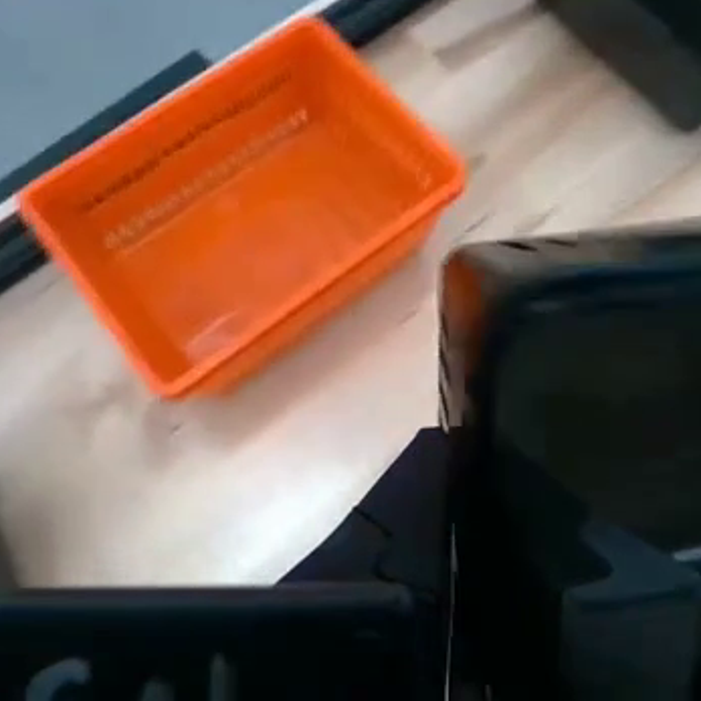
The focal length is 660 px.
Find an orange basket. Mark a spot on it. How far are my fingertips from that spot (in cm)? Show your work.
Where the fingertips would meet: pixel (450, 459), depth ≈ 11.0 cm
Orange basket: pixel (247, 205), depth ≈ 32.9 cm
Forward = object depth − fingertip depth = 32.9 − 11.0 = 21.9 cm
Right of the fingertips ≈ -8.2 cm
Down from the fingertips ≈ -8.9 cm
Distance = √(forward² + right² + down²) = √(21.9² + (-8.2)² + (-8.9)²) = 25.0 cm
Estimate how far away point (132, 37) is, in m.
1.41
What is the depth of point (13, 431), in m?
0.30
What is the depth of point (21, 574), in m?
0.28
